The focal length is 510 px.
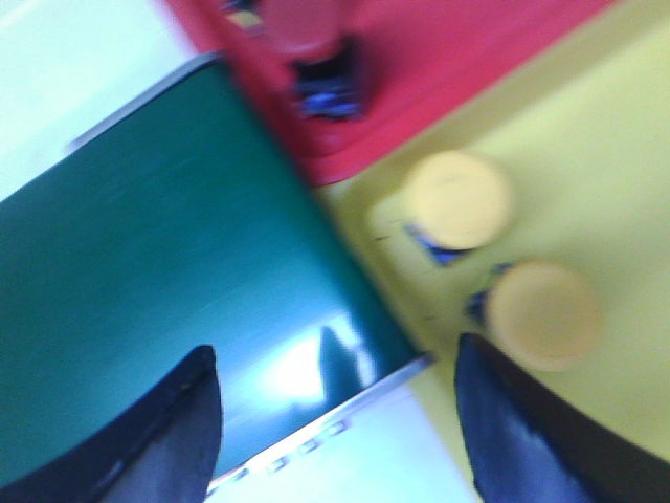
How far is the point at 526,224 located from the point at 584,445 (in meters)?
0.202

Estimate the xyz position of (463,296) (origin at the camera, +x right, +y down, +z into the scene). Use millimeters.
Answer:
(66, 28, 260)

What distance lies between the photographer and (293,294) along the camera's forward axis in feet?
0.672

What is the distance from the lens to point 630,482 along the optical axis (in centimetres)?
6.3

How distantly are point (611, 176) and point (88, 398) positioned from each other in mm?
260

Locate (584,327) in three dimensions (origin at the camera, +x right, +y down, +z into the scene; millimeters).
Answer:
(88, 30, 180)

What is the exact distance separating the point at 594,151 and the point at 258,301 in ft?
0.602

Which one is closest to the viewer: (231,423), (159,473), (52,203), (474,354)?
(159,473)

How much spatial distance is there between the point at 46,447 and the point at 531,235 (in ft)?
0.780

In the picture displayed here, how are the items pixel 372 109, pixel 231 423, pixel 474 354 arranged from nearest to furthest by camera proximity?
1. pixel 474 354
2. pixel 231 423
3. pixel 372 109

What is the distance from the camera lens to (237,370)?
20.3 centimetres

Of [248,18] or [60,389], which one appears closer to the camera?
[60,389]

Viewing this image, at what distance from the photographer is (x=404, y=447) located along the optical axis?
25.5 cm

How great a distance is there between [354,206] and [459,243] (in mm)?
79

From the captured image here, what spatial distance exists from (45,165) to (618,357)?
33.0 centimetres

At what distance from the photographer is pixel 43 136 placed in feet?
1.036

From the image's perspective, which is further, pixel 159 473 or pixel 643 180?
pixel 643 180

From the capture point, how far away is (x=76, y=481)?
6.7 cm

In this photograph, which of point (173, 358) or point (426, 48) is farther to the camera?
point (426, 48)

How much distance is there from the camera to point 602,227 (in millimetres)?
255

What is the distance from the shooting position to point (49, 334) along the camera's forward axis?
0.217 metres

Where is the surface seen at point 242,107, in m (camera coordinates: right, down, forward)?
(-0.039, -0.058, 0.225)

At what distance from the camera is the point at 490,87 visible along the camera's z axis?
0.800 feet
